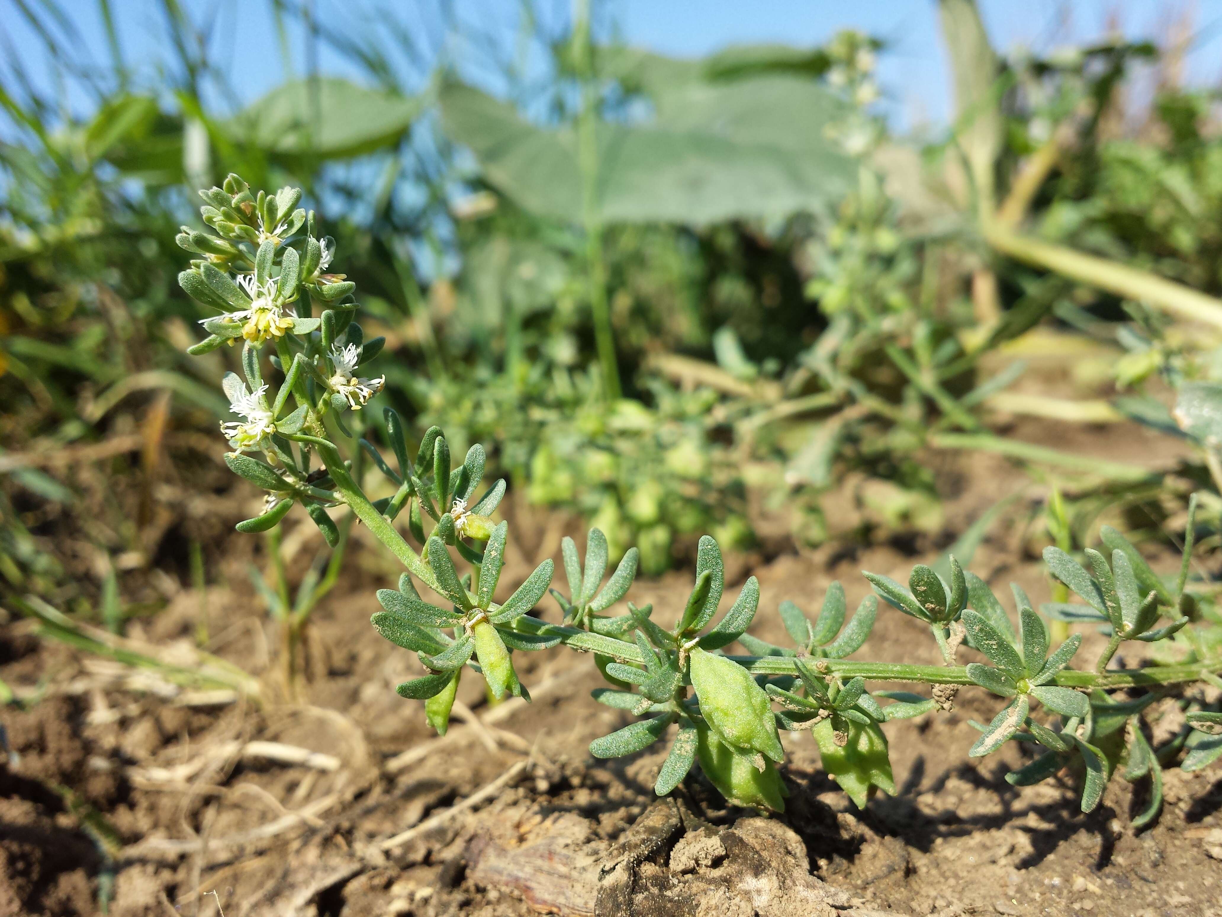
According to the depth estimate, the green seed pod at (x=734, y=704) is 113 millimeters from the camera.
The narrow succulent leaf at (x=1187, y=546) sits 128 millimeters from the camera.
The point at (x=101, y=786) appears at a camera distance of 174 millimeters.
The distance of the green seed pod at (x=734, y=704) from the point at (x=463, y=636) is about 28 millimeters.
